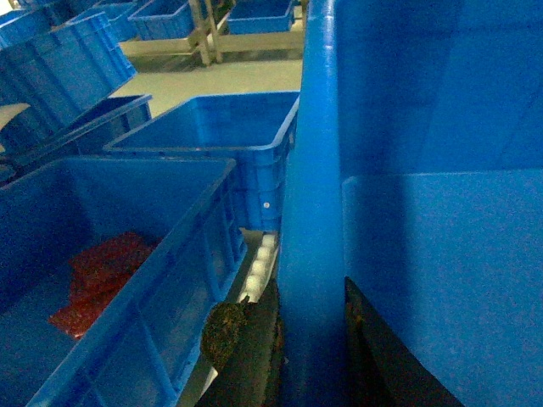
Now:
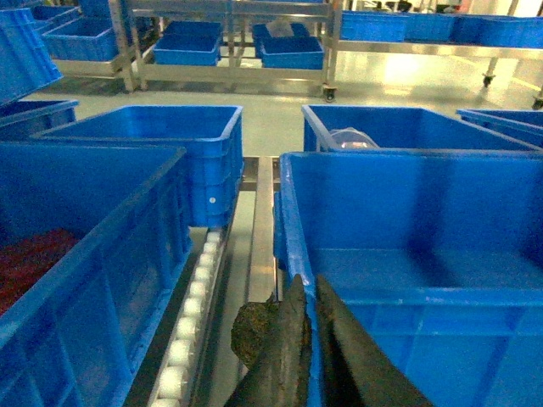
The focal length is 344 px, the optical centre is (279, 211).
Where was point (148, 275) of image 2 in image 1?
[196, 296]
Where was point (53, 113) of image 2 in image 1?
[131, 109]
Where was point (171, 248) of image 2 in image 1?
[222, 261]
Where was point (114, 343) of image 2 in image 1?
[159, 371]
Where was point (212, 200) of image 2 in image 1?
[266, 205]
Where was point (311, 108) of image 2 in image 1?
hidden
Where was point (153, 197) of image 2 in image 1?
[197, 224]
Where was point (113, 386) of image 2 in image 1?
[159, 406]
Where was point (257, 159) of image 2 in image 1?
hidden
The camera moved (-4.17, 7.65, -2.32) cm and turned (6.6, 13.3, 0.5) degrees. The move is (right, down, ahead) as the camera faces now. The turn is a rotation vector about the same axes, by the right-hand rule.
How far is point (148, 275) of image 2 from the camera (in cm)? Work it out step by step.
Match in image 1: (196, 296)
Lens distortion: small
Corrected for the turn = (196, 296) rotated by (-6.6, -13.3, -0.5) degrees = (100, 351)
Parallax in y = 351 - 275 = 76 px
Pixels from centre = 351 - 211 = 140 px
Depth = (focal length * move down - pixels from centre * move ahead) / parallax = (344 * 7.65 - 140 * (-2.32)) / 76 = (2631.6 - (-324.8)) / 76 = 2956.4 / 76 = 38.9 cm
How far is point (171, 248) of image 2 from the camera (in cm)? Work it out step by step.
Match in image 1: (222, 261)
Lens distortion: small
Corrected for the turn = (222, 261) rotated by (-6.6, -13.3, -0.5) degrees = (133, 309)
Parallax in y = 309 - 248 = 61 px
Pixels from centre = 309 - 211 = 98 px
Depth = (focal length * move down - pixels from centre * move ahead) / parallax = (344 * 7.65 - 98 * (-2.32)) / 61 = (2631.6 - (-227.36)) / 61 = 2858.96 / 61 = 46.9 cm
